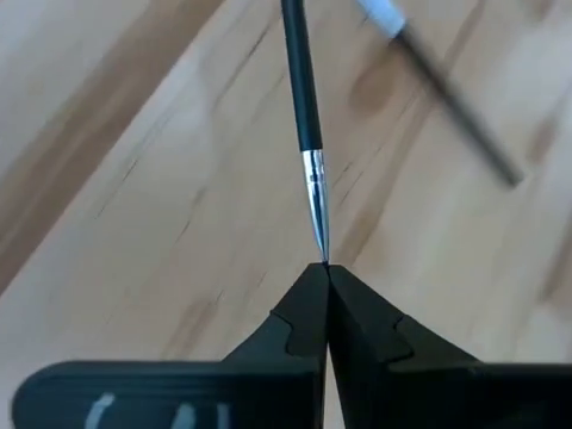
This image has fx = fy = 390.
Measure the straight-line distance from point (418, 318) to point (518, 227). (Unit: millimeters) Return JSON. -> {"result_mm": 82}
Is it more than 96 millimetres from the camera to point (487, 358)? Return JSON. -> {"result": true}
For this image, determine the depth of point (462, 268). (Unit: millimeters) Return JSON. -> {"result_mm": 187}
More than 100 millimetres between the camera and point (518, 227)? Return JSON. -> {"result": true}
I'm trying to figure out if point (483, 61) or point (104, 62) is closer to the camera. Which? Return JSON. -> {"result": "point (104, 62)"}
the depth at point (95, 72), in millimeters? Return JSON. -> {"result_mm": 116}
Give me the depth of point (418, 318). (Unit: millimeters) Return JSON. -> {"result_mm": 176}
